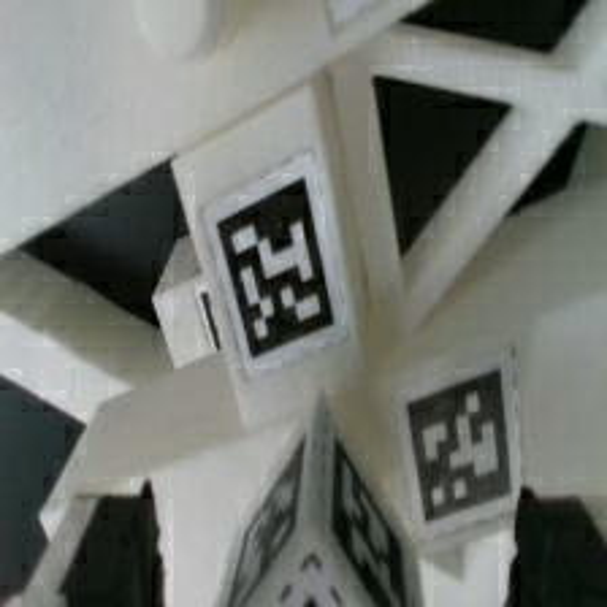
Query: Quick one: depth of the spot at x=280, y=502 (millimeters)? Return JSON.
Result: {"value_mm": 85}
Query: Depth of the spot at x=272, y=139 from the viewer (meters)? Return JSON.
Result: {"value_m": 0.086}
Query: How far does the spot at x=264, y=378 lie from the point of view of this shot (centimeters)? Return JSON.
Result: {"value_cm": 10.2}
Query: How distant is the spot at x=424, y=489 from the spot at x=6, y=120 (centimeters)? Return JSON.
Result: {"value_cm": 10.4}
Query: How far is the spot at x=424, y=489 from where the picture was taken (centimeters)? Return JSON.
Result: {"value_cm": 10.5}
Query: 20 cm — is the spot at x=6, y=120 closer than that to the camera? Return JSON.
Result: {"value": true}
